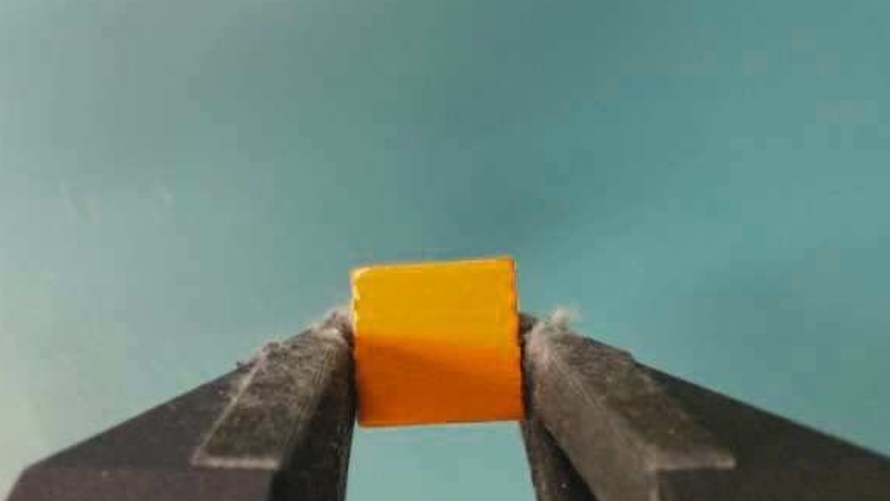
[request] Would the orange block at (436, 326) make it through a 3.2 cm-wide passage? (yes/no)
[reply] Yes.
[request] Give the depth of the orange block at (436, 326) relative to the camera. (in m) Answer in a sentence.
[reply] In camera coordinates, the orange block at (436, 326) has a depth of 0.132 m.
